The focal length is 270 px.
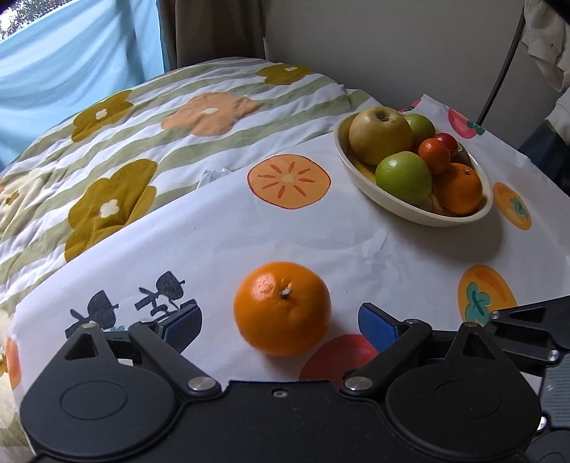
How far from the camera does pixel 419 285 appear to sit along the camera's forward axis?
0.671 ft

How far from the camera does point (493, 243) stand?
23.2cm

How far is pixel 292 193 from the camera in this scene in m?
0.26

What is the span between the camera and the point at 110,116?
723 millimetres

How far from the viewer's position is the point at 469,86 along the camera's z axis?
57.6cm

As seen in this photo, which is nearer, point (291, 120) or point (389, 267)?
point (389, 267)

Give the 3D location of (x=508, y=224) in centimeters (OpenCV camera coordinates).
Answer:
(29.6, -3.0, 25.0)

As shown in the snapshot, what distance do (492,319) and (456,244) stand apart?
12.1 cm

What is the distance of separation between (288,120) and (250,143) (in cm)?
15.1

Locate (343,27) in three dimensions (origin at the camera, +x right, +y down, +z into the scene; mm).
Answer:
(255, -888, 776)

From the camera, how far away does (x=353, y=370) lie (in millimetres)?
165

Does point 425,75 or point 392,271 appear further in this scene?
point 425,75

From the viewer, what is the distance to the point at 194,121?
0.67 m

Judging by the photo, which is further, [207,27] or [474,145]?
[207,27]

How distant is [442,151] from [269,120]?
1.856 ft

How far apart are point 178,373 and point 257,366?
0.11m

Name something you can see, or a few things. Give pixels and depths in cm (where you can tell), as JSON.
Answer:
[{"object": "large orange", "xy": [282, 309], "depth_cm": 14.4}, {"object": "cream oval bowl", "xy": [392, 201], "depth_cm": 21.3}, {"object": "white printed cloth", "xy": [221, 235], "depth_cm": 22.9}, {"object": "blue curtain", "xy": [71, 64]}, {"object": "flowered striped quilt", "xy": [125, 160], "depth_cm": 57.4}]

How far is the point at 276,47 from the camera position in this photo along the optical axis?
110.6 centimetres
